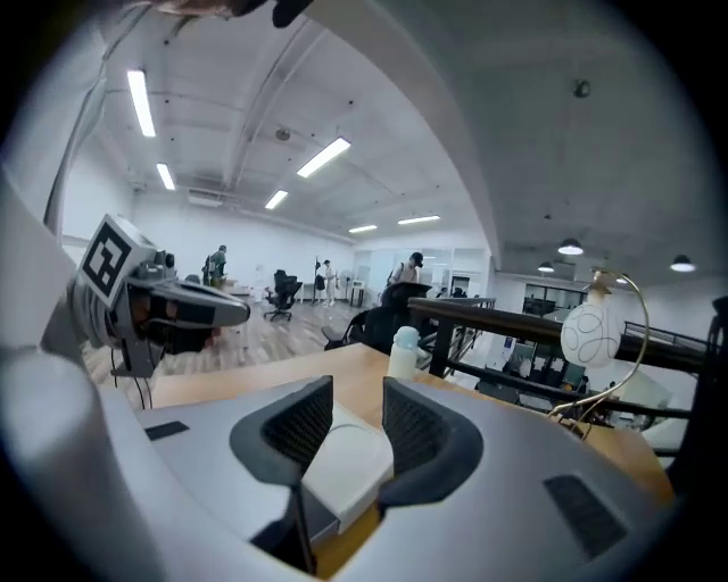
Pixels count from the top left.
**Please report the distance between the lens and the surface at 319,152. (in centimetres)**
201 cm.

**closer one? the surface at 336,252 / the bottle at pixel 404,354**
The bottle at pixel 404,354.

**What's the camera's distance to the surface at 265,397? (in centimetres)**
7 cm.

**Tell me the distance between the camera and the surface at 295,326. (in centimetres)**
334 cm.

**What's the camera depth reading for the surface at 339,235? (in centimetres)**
603 cm.

